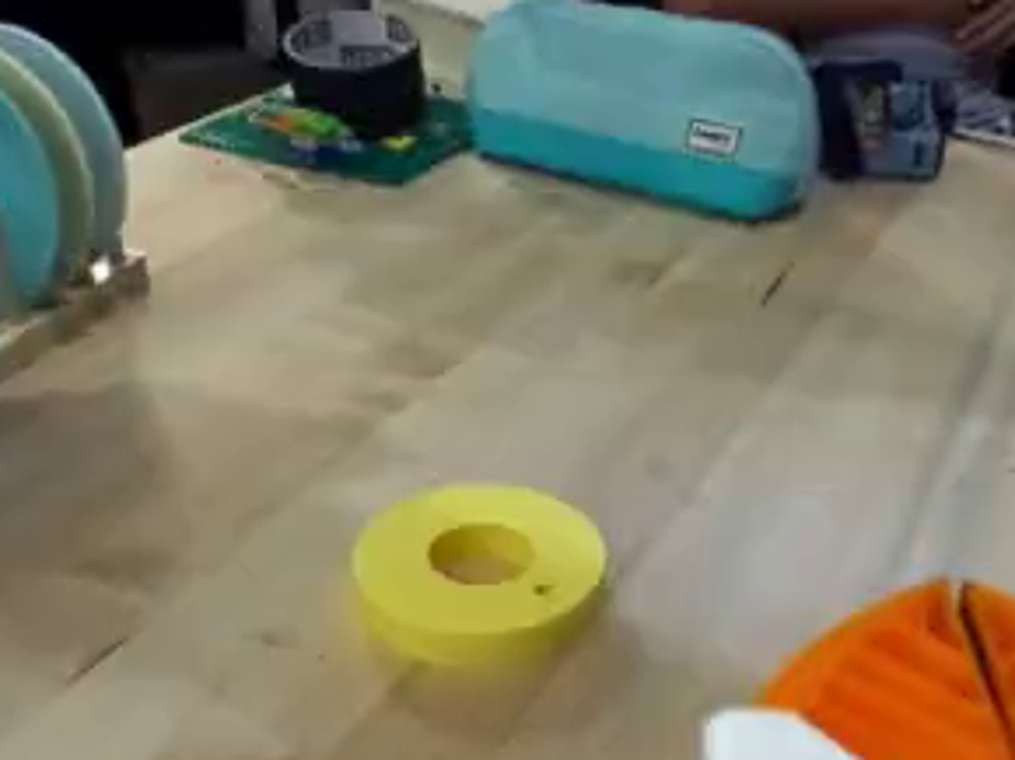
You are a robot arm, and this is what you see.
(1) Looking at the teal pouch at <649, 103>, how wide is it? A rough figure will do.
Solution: Around 10 cm across.
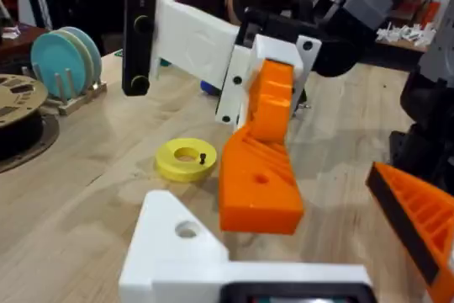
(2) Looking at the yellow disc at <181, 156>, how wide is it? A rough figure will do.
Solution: Around 9 cm across.
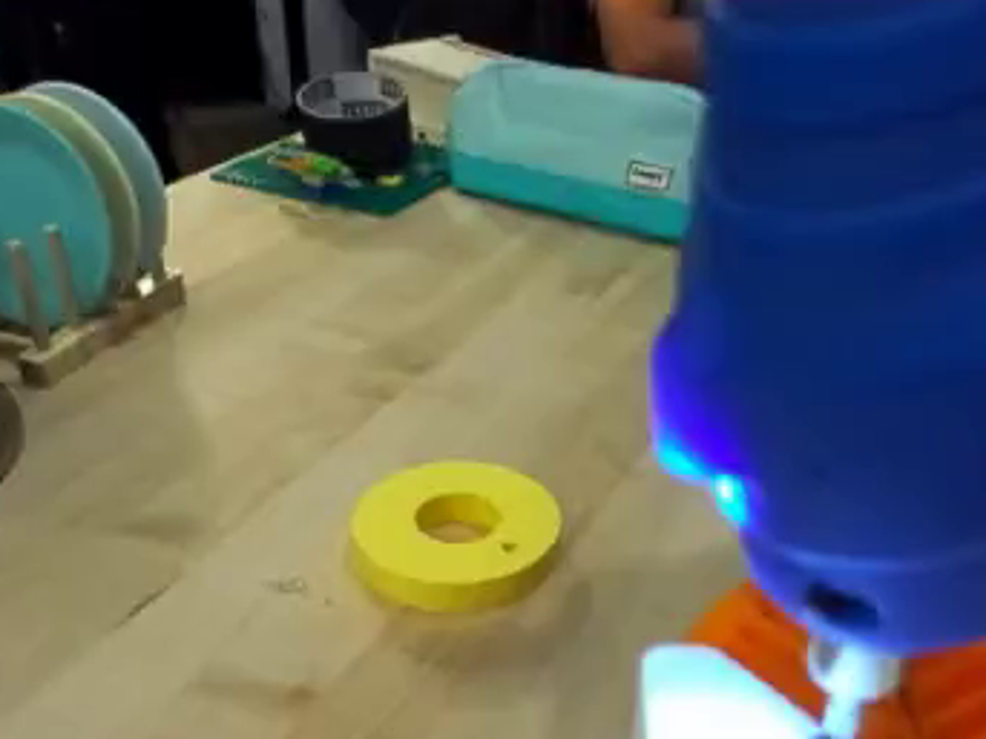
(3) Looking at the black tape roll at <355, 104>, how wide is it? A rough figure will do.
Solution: Around 8 cm across.
